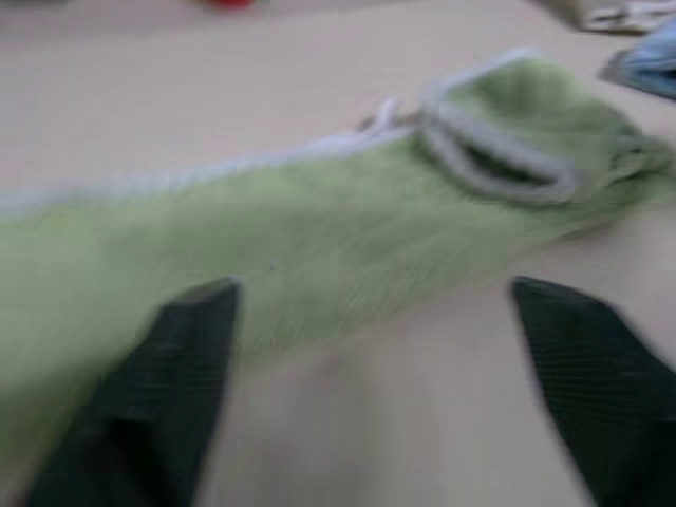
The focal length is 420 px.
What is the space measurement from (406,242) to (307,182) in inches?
2.15

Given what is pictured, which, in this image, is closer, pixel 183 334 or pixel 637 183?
pixel 183 334

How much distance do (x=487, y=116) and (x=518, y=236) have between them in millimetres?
91

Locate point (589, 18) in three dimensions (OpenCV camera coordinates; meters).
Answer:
(0.255, -0.242, 0.419)

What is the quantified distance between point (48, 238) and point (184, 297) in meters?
0.105

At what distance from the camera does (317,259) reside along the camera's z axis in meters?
0.156

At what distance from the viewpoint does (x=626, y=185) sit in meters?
0.200

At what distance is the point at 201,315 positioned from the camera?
0.257 ft

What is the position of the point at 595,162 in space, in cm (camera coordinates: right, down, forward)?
(12.6, -4.6, 20.3)

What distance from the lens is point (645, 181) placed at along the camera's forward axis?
0.203m

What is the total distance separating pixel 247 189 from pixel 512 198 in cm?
11.8

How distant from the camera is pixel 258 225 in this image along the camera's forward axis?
6.50 inches

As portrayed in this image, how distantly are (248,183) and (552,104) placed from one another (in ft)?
0.598

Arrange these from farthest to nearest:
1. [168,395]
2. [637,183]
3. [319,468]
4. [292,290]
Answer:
[637,183] → [292,290] → [319,468] → [168,395]

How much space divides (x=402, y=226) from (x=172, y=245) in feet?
0.294

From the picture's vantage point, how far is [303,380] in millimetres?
117

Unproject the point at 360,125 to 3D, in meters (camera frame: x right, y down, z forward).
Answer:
(0.012, -0.073, 0.233)

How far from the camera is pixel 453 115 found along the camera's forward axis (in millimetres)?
220

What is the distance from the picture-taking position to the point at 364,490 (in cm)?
10.0

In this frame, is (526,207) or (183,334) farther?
(526,207)

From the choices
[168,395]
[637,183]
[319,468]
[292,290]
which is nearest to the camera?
[168,395]

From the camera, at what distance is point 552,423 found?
0.083m

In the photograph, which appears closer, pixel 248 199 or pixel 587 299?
pixel 587 299
